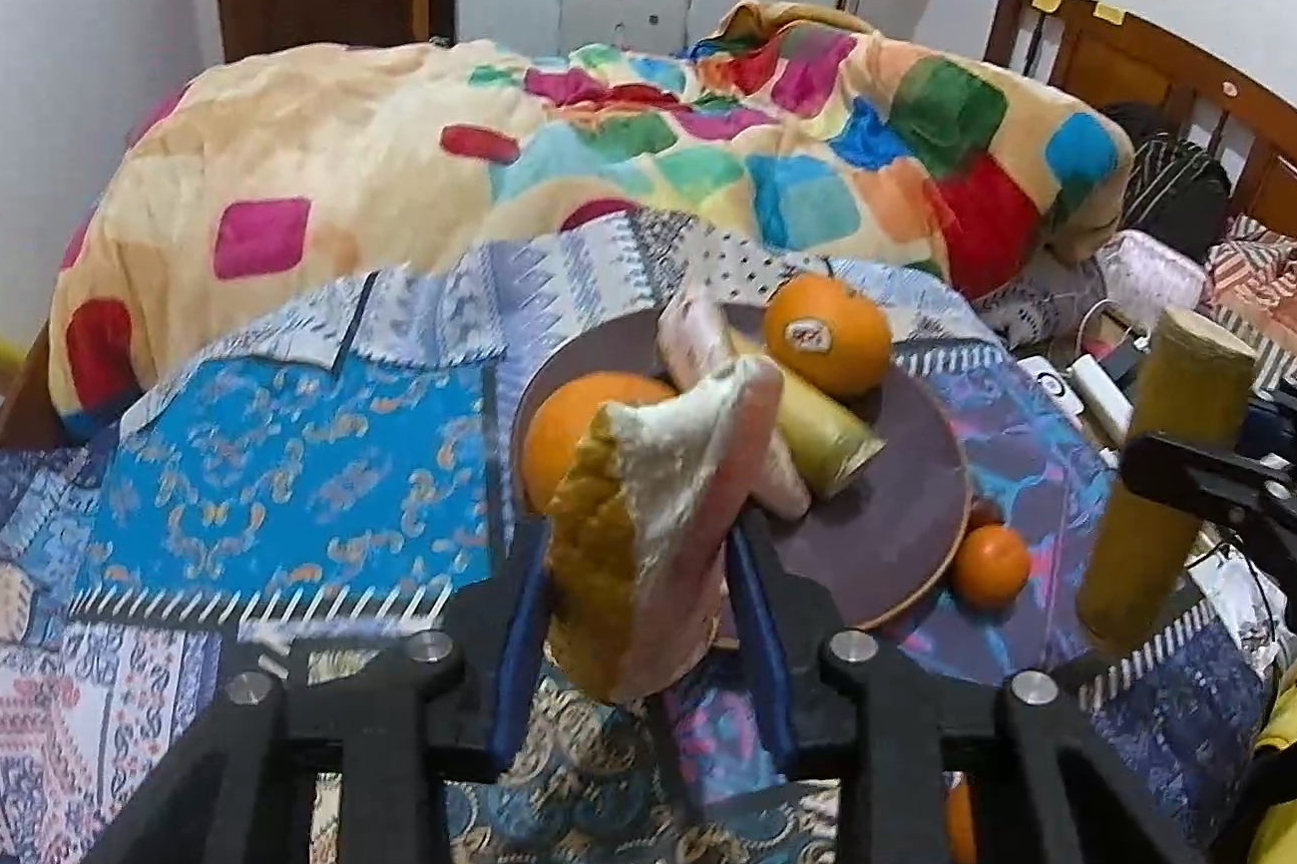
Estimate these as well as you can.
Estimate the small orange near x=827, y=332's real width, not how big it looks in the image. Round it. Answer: 0.06 metres.
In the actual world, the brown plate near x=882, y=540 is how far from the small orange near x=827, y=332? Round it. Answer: 0.09 metres.
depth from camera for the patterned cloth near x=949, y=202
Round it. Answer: 0.61 metres.
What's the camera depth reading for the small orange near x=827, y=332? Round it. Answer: 0.25 metres.
